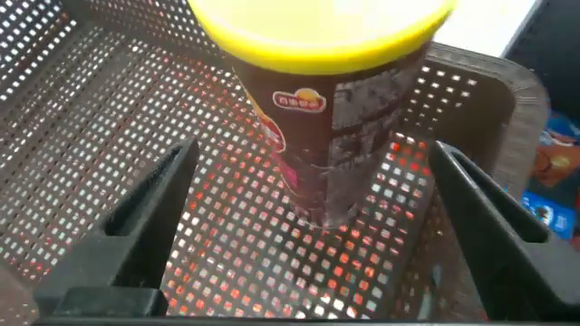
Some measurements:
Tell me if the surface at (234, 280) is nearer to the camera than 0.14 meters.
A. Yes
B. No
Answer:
B.
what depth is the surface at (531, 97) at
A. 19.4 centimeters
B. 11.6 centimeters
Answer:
A.
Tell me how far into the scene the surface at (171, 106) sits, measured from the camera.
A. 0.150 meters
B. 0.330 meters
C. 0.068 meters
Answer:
B.
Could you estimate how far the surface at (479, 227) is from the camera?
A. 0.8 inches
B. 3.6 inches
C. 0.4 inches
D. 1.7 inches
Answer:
B.
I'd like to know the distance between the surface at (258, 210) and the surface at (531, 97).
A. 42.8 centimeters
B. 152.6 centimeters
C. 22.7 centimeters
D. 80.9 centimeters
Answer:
C.
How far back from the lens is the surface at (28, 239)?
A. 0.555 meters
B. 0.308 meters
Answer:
B.
